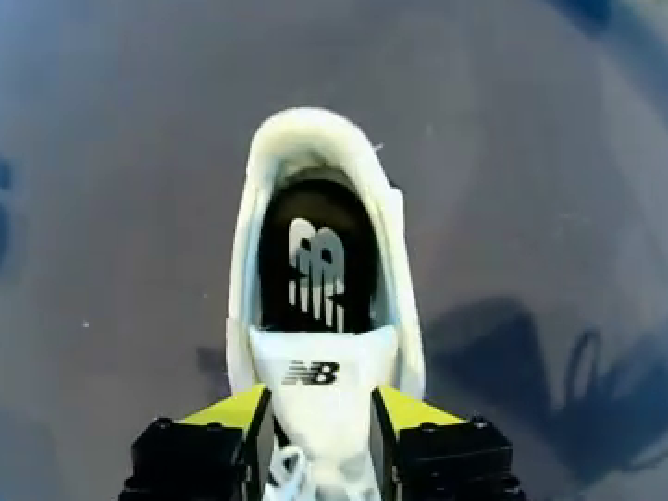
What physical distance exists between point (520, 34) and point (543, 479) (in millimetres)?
350

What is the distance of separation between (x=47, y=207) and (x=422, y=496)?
0.324 metres

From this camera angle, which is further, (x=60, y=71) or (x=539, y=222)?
(x=60, y=71)

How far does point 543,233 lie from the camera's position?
243mm

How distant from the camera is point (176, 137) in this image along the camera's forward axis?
10.16 inches

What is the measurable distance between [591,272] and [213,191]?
0.273 meters

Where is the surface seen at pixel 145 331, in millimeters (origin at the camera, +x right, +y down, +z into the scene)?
(-129, 57, 243)

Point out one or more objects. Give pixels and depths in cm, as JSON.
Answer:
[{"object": "raised tongue", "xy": [313, 378], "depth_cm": 14.1}, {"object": "insole", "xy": [317, 268], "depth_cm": 20.4}]

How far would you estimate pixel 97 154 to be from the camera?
10.20 inches

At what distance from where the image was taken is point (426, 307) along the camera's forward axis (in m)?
0.241

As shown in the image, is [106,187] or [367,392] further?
[106,187]

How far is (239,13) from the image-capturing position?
0.269 meters

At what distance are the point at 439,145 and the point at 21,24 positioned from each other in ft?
1.541

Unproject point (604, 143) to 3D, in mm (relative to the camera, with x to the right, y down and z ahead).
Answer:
(216, -83, 250)

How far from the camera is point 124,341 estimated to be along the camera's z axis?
24.2 centimetres

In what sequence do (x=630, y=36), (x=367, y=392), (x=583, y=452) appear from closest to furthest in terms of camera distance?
1. (x=367, y=392)
2. (x=583, y=452)
3. (x=630, y=36)

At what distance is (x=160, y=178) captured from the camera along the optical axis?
25.5 centimetres

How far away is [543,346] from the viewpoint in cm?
23.5
